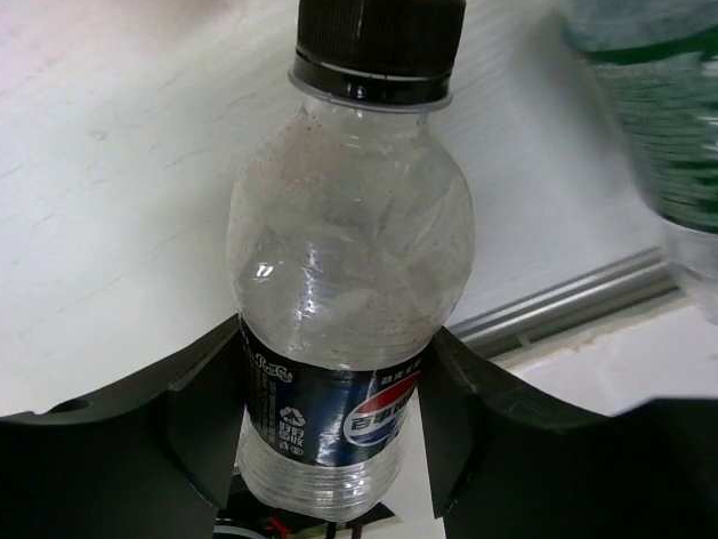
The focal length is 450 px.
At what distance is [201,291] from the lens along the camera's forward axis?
0.17 metres

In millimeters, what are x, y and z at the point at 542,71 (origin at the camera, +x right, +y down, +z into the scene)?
(53, -57, 129)

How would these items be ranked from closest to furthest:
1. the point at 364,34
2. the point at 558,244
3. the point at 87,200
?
the point at 364,34
the point at 87,200
the point at 558,244

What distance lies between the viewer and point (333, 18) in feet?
0.26

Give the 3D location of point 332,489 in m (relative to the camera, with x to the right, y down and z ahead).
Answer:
(-0.008, 0.063, 0.128)

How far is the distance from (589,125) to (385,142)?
85 millimetres

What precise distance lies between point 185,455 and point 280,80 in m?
0.10

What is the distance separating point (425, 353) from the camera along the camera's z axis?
12.1 cm

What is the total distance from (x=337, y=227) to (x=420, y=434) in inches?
6.91

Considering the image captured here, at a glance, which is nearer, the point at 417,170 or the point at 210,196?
the point at 417,170

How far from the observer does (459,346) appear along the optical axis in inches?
4.43

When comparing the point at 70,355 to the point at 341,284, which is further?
the point at 70,355

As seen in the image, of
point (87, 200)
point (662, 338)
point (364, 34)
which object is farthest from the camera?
point (662, 338)

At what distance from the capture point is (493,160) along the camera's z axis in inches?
5.73

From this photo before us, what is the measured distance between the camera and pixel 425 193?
98 millimetres

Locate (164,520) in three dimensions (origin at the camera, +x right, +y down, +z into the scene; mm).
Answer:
(-35, 45, 79)

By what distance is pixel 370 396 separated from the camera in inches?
4.37

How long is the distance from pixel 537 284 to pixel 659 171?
84 mm

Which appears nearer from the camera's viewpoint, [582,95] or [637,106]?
[637,106]

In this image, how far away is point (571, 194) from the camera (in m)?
0.16

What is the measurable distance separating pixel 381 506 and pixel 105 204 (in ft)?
0.85

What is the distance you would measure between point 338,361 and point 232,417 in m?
0.04

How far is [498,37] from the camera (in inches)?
4.82
